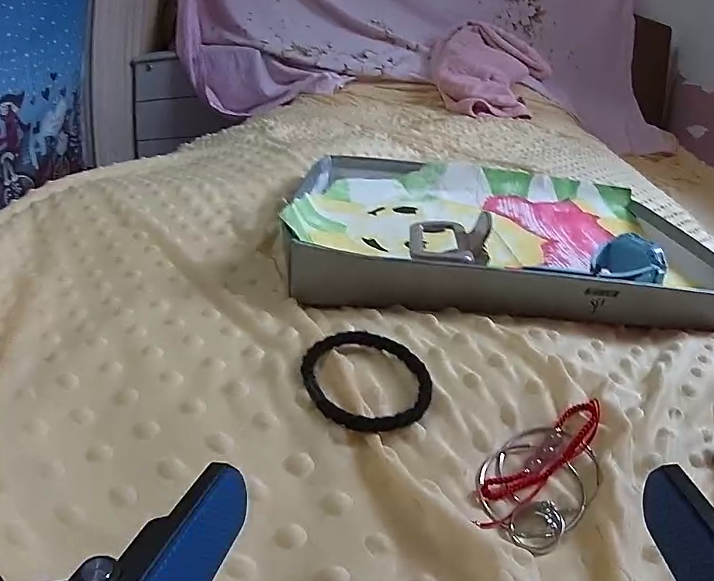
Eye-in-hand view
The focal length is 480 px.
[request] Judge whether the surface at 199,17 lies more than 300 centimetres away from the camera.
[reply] No.
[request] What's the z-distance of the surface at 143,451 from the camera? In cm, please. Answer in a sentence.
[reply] The range from the camera to the surface at 143,451 is 16.1 centimetres.
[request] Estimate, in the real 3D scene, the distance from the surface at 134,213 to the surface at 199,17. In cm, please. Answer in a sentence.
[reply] The surface at 134,213 and the surface at 199,17 are 129.5 centimetres apart.
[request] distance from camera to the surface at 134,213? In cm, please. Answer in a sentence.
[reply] The camera is separated from the surface at 134,213 by 33.3 centimetres.
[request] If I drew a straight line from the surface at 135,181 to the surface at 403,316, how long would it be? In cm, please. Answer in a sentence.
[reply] A string stretched from the surface at 135,181 to the surface at 403,316 would measure 29.1 centimetres.
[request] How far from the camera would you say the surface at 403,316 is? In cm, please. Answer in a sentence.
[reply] The distance from the camera to the surface at 403,316 comes out to 25.3 centimetres.
